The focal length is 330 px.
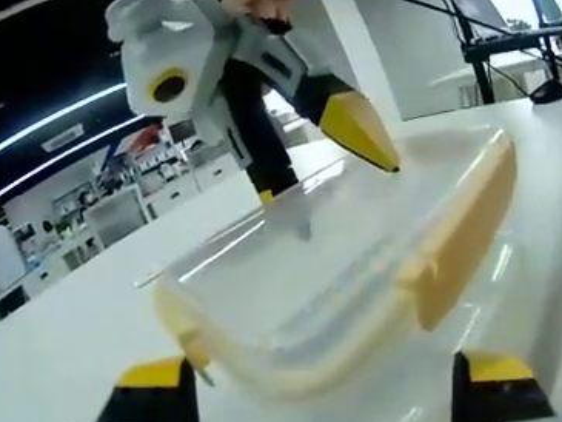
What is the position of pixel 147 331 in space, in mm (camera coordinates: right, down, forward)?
(-141, 124, 301)

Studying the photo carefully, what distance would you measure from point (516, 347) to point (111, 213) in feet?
7.47

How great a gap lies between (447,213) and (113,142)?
19.807 feet

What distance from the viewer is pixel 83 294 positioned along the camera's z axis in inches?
21.73

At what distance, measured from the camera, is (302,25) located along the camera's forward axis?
4.20 m

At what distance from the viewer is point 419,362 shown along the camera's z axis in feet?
0.46

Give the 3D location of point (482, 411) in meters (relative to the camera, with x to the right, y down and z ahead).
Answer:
(0.050, 0.053, 0.060)

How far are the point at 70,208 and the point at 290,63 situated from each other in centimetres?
587.0

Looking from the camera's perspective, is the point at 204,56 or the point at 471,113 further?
the point at 471,113

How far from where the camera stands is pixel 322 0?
12.312ft

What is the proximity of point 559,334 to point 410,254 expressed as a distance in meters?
0.10

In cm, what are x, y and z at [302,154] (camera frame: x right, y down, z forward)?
(6.2, -16.5, 94.5)

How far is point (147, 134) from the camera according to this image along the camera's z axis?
5.11 metres

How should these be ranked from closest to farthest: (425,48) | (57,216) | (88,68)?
(88,68), (425,48), (57,216)

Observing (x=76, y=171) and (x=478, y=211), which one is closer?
(x=478, y=211)

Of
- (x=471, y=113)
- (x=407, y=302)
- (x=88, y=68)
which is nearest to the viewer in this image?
(x=407, y=302)

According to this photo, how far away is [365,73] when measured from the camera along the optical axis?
407.9cm

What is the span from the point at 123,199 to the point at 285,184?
6.861 feet

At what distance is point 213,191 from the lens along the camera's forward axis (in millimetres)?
1026

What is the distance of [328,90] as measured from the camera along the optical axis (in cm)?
16.0

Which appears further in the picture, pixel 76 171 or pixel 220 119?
pixel 76 171

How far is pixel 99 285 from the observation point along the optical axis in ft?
1.86

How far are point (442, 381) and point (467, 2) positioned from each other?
0.91 metres
